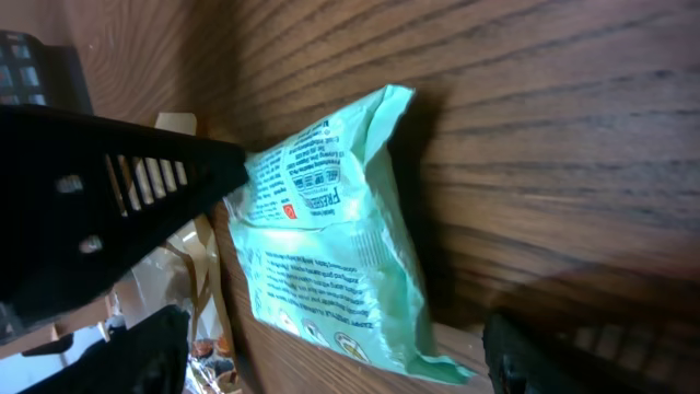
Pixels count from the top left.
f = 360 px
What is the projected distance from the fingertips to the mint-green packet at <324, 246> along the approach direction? 13 mm ahead.
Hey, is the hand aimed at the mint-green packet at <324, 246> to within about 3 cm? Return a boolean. True
